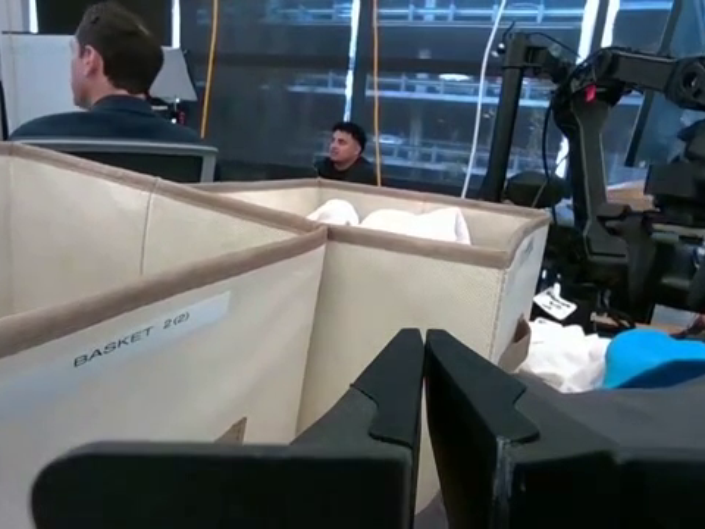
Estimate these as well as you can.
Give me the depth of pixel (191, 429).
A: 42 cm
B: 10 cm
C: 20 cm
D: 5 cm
C
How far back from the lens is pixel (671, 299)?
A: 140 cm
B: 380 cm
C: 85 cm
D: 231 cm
C
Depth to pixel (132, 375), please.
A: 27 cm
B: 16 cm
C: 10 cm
B
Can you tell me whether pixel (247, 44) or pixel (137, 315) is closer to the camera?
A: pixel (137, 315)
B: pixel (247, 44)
A
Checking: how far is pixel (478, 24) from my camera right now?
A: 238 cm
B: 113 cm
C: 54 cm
A
